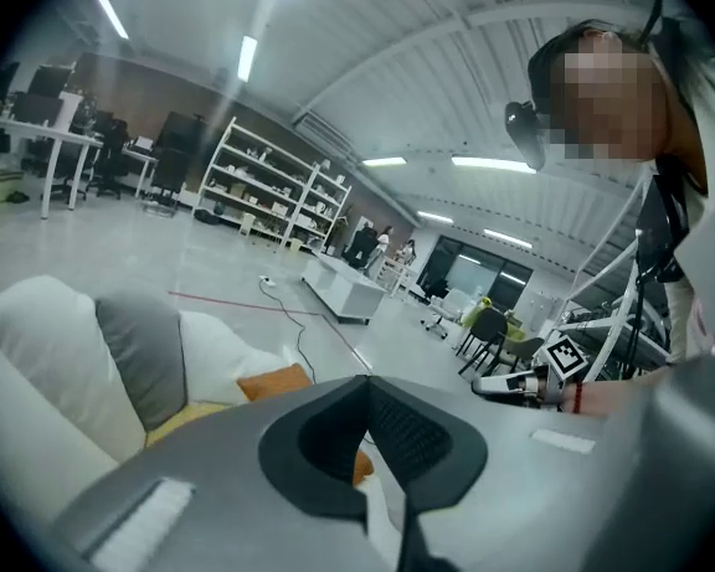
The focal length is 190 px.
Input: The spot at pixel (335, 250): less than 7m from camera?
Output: Yes.
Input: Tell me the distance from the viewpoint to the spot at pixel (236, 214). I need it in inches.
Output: 133.6
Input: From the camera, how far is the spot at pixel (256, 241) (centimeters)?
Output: 319.3
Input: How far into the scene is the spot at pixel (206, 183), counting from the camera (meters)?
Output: 2.755
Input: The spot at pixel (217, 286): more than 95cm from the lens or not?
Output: Yes.
